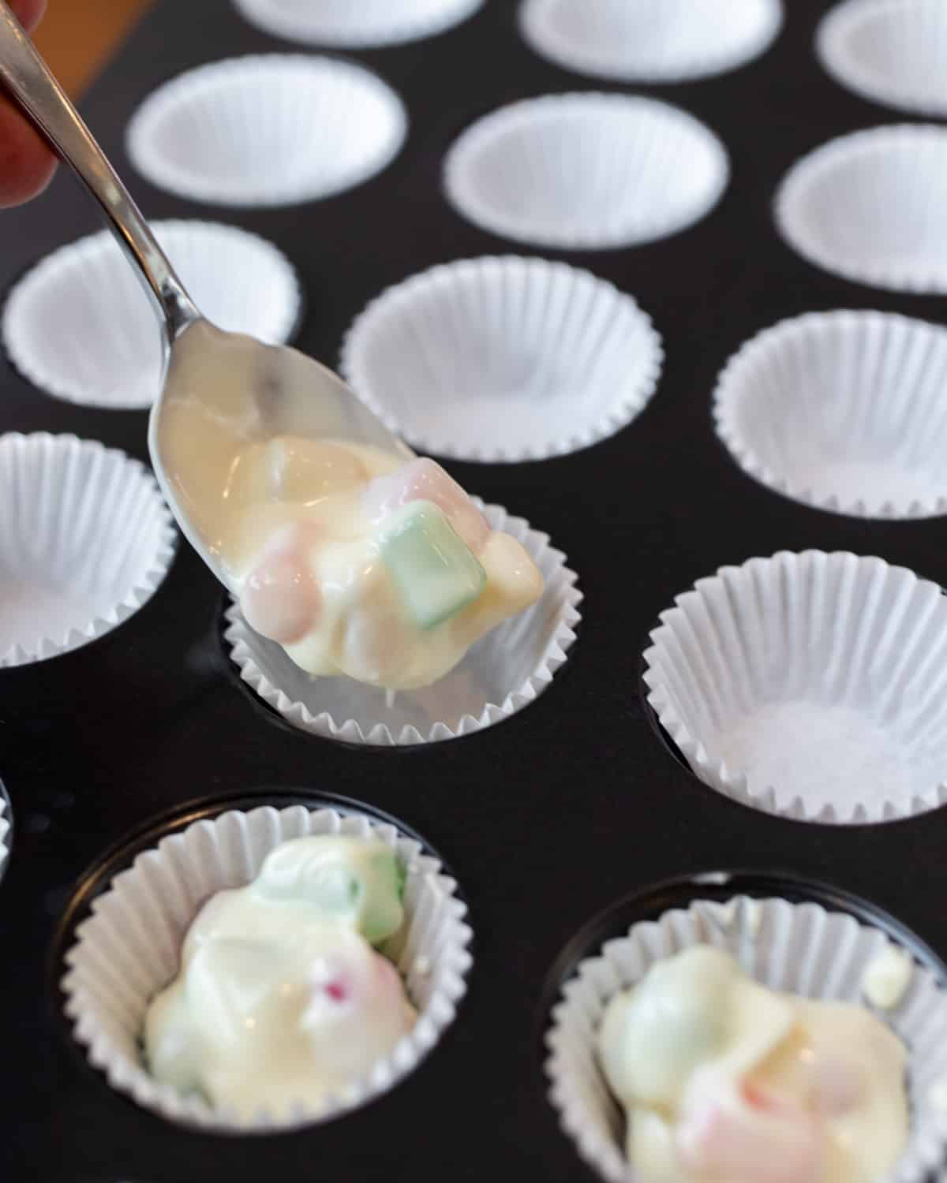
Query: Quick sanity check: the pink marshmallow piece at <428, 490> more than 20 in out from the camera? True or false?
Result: false
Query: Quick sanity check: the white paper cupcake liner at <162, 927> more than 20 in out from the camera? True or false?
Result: false
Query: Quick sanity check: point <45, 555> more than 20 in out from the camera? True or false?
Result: false
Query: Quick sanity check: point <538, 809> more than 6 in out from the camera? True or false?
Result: true
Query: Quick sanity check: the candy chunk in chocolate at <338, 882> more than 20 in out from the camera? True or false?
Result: false
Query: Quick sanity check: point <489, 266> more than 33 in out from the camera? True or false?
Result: false
